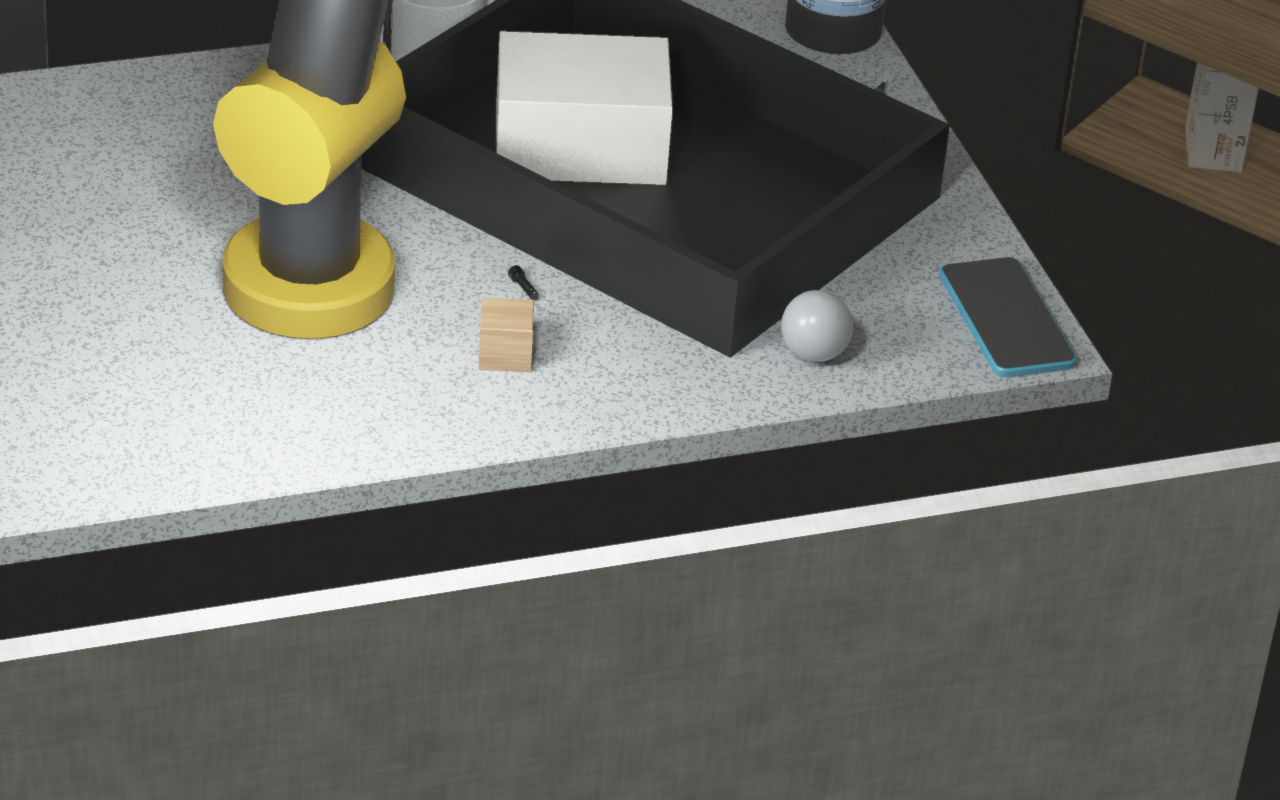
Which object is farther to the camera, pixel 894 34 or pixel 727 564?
pixel 894 34

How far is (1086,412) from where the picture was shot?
4.100 meters

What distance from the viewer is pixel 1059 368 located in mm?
2901

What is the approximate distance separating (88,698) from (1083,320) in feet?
6.770

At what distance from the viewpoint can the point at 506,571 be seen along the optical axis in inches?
96.51

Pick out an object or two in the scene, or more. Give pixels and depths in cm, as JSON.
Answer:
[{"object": "phone", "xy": [1007, 317], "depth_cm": 294.1}, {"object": "cube", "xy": [506, 334], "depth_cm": 283.4}]

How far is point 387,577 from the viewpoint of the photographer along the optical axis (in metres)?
3.804

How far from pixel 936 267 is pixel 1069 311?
0.386 feet

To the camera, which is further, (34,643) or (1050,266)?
(1050,266)

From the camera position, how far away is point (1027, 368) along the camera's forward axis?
9.487ft

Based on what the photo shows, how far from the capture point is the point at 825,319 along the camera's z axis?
2855 millimetres

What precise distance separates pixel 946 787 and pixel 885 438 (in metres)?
1.357

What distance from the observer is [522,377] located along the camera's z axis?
2.853 m

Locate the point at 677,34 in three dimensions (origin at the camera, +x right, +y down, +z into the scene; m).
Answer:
(0.033, -0.319, 3.172)

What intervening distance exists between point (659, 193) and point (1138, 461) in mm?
1143

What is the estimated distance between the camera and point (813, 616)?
2552 millimetres

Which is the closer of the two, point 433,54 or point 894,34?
point 433,54

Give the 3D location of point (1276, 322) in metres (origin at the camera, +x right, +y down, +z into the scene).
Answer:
(0.745, -0.091, 4.258)
